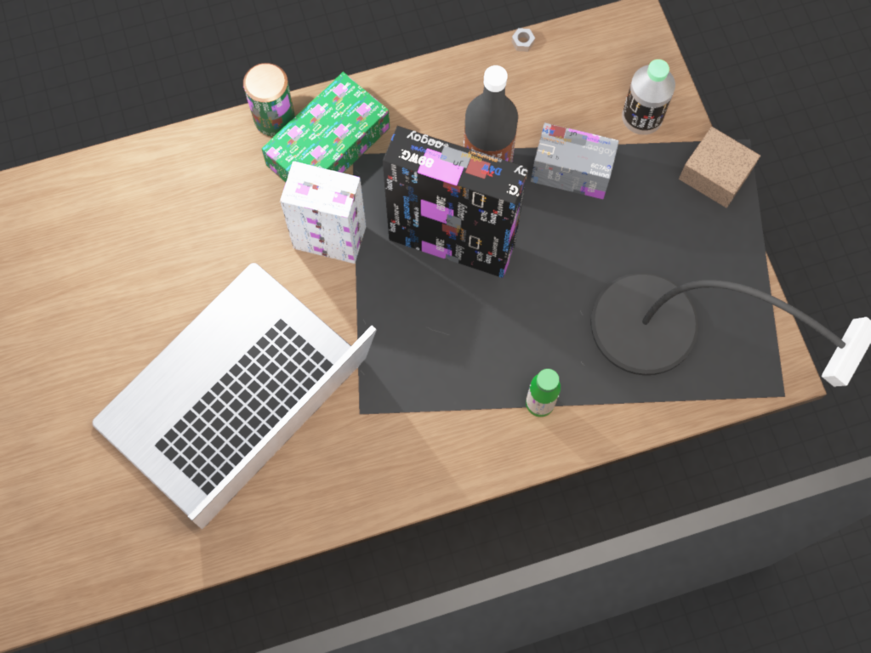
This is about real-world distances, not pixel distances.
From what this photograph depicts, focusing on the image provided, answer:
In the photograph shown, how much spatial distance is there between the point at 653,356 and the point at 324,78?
3.934ft

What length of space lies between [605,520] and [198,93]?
125.6 centimetres

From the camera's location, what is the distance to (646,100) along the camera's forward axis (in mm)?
1886

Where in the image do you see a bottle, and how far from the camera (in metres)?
(648,98), 1.883 metres

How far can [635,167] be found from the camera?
1966 millimetres

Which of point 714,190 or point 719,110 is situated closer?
point 714,190

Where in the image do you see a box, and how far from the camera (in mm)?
[324,212], 1746 mm

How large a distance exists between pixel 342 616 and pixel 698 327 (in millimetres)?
930

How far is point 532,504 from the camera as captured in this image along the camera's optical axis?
2436mm

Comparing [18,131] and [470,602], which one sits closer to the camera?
[470,602]

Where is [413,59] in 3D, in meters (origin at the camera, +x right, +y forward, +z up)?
(-0.035, 2.026, 0.433)

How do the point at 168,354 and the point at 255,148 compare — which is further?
the point at 255,148

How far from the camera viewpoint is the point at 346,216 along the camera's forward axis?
1743mm

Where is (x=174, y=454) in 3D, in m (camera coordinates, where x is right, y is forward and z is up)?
(-0.377, 1.805, -0.185)

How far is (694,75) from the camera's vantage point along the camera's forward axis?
2.735m

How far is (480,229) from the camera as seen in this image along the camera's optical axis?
1759mm

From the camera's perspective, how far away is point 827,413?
249.6 centimetres

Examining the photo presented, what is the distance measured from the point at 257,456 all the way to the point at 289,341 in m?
0.277

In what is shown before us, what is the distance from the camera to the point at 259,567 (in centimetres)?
176.9
